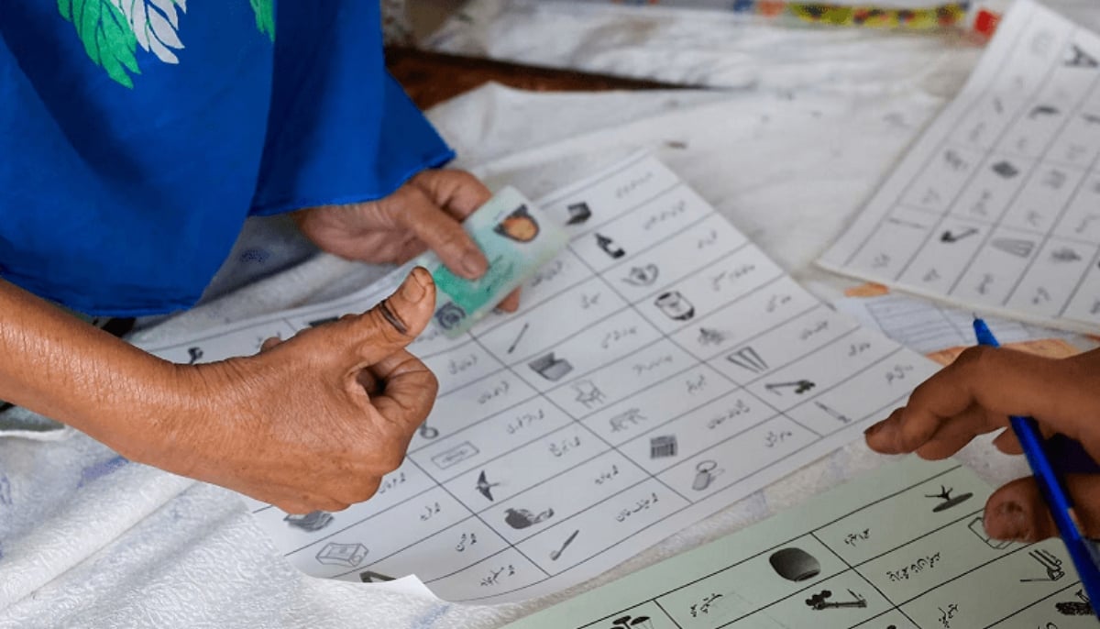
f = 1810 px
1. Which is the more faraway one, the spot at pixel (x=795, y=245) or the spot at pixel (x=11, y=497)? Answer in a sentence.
It's the spot at pixel (x=795, y=245).
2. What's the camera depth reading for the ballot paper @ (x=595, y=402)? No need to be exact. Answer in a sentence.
It's roughly 41 inches from the lens.
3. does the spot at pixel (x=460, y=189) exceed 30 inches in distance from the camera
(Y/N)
Y
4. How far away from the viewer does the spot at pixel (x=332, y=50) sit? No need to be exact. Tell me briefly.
Close to 45 inches.
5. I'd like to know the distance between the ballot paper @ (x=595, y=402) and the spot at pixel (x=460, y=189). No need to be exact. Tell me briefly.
Around 8 inches.
